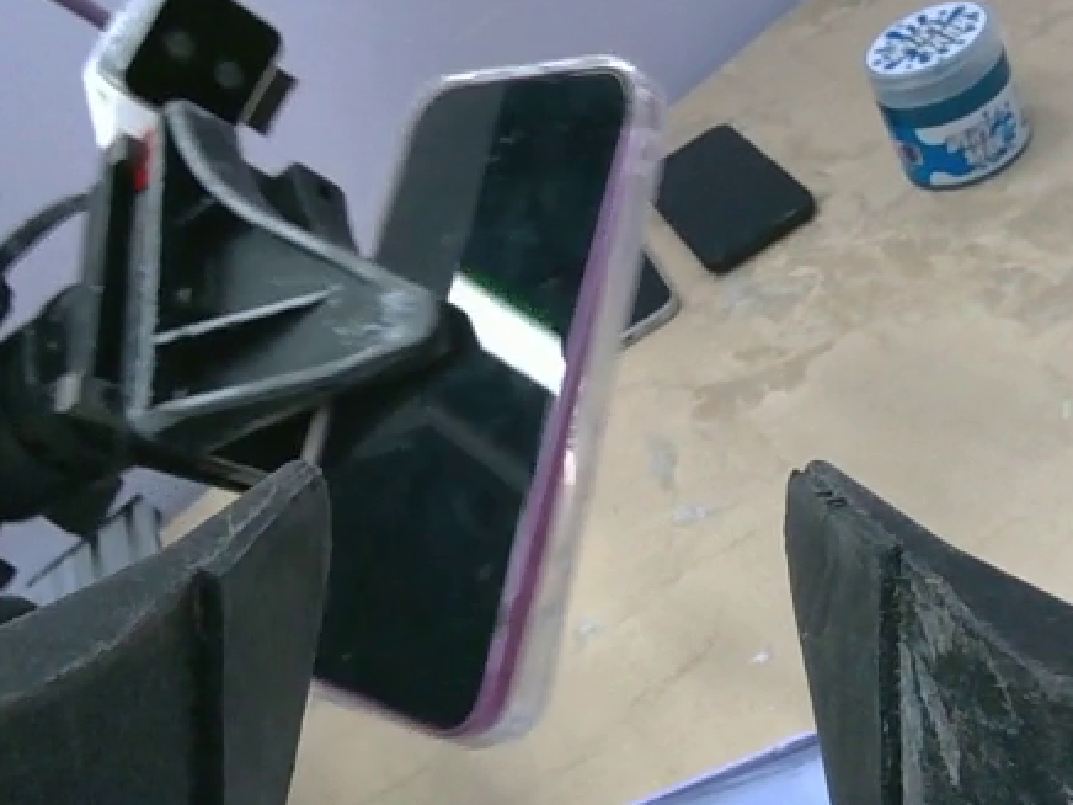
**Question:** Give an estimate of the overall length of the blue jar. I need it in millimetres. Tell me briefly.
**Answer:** Roughly 89 mm at its longest.

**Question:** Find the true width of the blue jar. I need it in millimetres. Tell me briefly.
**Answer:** Around 60 mm across.

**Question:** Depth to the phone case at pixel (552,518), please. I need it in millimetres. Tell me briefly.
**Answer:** 210 mm.

